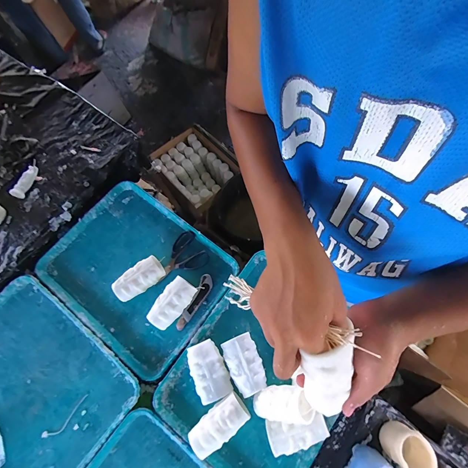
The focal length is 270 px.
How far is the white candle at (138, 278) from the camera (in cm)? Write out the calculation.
Endpoints: (115, 294), (161, 263)
Physical size ≈ 13.8 cm
Size in the image = √((161 - 115)² + (294 - 263)²) = 55 px
Depth = focal length · physical size / size in the image = 270 · 13.8 / 55 = 67.7 cm
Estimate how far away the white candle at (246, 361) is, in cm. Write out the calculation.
Endpoints: (233, 337), (256, 393)
Physical size ≈ 13.1 cm
Size in the image = √((256 - 233)² + (393 - 337)²) = 61 px
Depth = focal length · physical size / size in the image = 270 · 13.1 / 61 = 58.0 cm
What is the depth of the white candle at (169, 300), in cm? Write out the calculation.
Endpoints: (188, 282), (154, 326)
Physical size ≈ 13.3 cm
Size in the image = √((188 - 154)² + (326 - 282)²) = 56 px
Depth = focal length · physical size / size in the image = 270 · 13.3 / 56 = 64.1 cm
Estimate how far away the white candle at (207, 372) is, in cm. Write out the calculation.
Endpoints: (197, 344), (219, 400)
Physical size ≈ 13.3 cm
Size in the image = √((219 - 197)² + (400 - 344)²) = 60 px
Depth = focal length · physical size / size in the image = 270 · 13.3 / 60 = 59.9 cm
